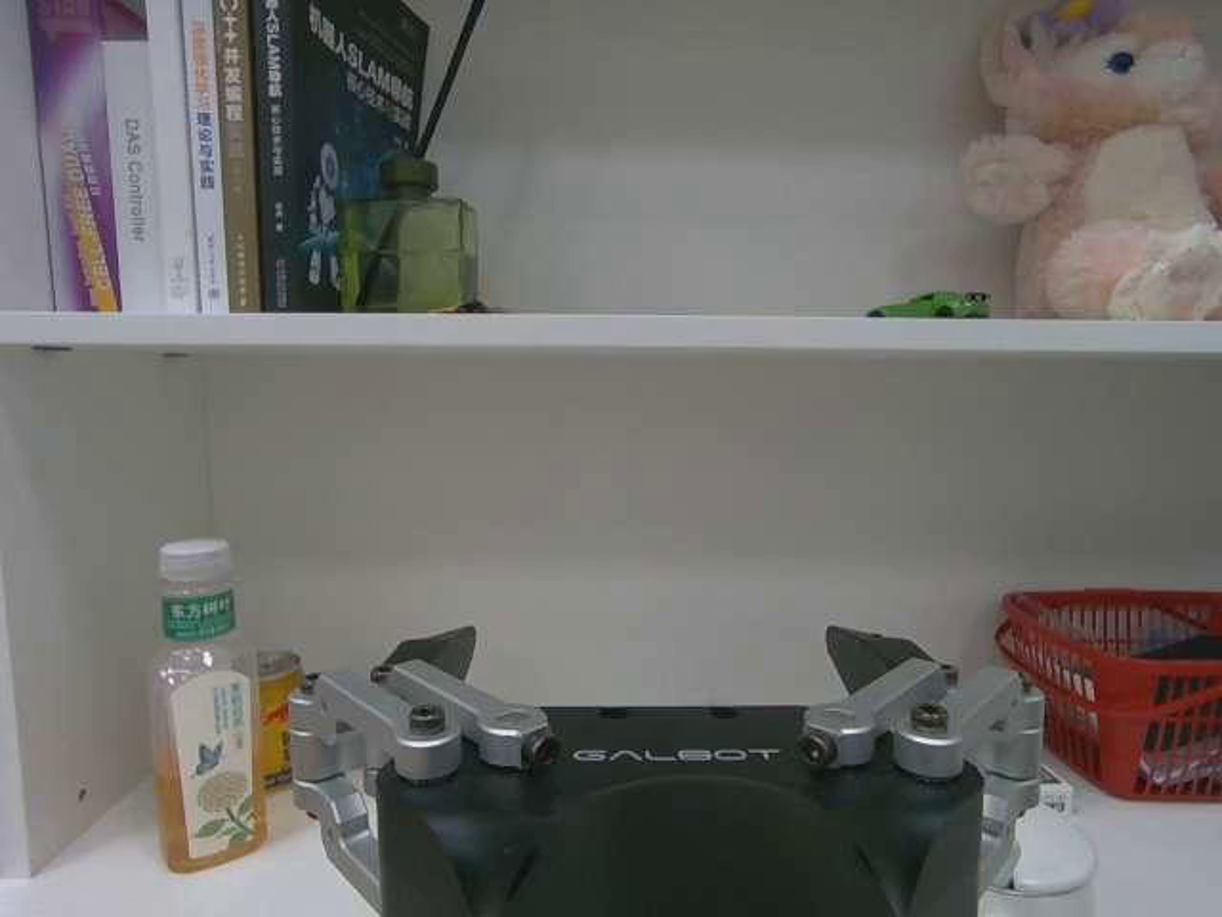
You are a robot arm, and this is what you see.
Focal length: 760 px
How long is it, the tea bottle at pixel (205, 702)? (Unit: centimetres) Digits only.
21

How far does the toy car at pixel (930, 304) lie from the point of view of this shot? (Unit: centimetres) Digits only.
51

